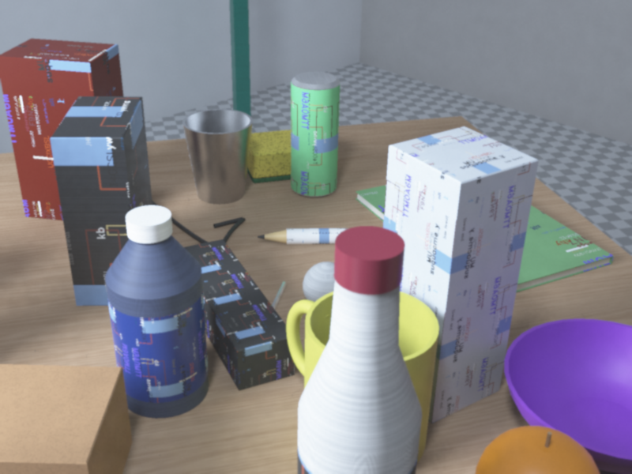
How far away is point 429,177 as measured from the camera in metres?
0.499

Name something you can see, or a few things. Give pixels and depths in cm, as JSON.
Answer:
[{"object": "bottle", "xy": [158, 317], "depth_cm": 52.7}, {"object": "can", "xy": [314, 133], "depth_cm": 84.7}, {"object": "marker", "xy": [304, 235], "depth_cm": 78.7}, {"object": "box", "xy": [99, 185], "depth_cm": 63.6}]

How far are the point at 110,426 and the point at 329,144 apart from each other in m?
0.455

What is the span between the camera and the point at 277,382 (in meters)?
0.607

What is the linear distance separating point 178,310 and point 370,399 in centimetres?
21.8

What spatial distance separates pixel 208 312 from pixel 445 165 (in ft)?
0.806

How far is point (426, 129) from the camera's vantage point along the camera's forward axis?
1083 mm

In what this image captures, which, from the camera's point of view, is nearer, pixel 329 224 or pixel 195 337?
pixel 195 337

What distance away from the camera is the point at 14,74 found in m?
0.758

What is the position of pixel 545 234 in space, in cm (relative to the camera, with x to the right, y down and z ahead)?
(23.7, -0.3, 80.5)

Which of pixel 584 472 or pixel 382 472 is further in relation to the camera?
pixel 584 472

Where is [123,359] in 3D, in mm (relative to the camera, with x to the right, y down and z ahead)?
(-136, 86, 553)

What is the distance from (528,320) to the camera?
687mm

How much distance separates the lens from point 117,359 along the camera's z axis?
0.564m

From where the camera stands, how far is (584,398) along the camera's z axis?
59.1cm

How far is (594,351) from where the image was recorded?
610mm

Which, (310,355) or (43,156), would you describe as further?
(43,156)

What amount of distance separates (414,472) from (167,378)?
229 millimetres
